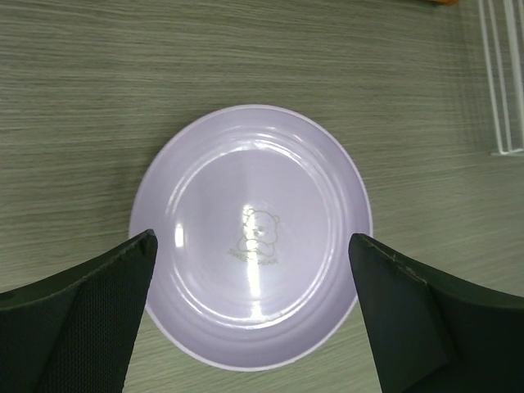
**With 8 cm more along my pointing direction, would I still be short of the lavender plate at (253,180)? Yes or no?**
Yes

